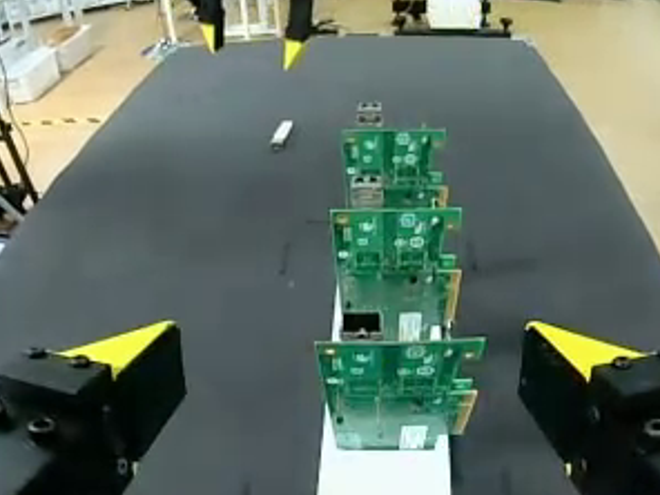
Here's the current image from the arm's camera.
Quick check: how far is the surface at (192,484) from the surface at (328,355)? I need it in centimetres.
Estimated: 17.3 centimetres.
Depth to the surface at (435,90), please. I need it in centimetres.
About 61.1 centimetres.
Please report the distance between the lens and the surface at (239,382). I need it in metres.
About 0.331 metres.
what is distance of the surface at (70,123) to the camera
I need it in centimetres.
Roughly 232.1 centimetres.
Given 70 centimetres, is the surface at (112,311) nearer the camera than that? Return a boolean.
true
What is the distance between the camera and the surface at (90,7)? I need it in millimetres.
Around 4047 millimetres.
